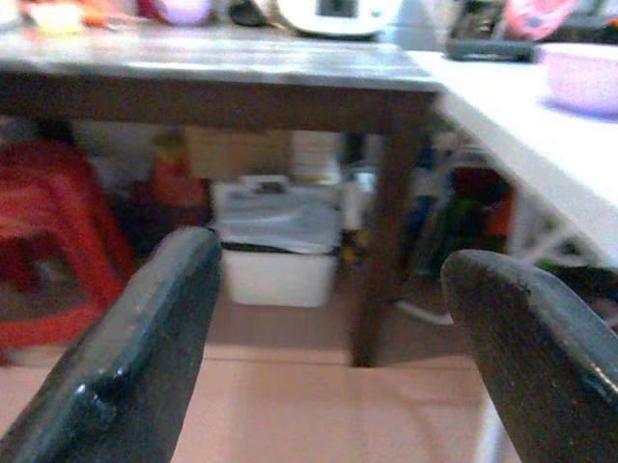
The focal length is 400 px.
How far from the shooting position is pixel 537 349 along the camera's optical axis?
68 millimetres

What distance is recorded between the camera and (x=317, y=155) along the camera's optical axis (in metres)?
1.168

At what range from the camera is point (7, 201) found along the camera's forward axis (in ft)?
2.554

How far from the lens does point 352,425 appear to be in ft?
2.805

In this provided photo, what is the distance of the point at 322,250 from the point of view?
994 millimetres

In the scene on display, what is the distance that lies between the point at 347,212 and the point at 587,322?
1.079 meters

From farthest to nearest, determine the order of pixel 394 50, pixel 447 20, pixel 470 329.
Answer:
pixel 447 20 → pixel 394 50 → pixel 470 329

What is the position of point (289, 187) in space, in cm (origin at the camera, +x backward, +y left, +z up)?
(-114.4, 7.1, 12.6)

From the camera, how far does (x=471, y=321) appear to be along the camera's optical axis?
0.092m

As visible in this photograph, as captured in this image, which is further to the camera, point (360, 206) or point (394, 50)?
point (360, 206)

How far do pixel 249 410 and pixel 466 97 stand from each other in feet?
2.497

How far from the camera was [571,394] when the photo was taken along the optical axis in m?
0.061

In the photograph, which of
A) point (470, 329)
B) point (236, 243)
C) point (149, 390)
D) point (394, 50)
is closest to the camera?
point (149, 390)

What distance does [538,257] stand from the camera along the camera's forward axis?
2.227 feet

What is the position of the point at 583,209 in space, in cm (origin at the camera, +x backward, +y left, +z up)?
(-30.7, -21.2, 1.7)

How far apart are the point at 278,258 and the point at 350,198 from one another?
0.950 feet

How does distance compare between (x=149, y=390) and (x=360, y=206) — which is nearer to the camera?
(x=149, y=390)

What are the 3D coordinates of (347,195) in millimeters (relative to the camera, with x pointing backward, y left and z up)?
(-1152, -98, 104)

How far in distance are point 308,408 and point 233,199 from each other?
0.586 m

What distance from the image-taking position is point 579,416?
0.197 ft

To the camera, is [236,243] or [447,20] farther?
[447,20]

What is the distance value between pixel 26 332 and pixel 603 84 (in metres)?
1.118

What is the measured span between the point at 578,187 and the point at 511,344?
0.297 meters
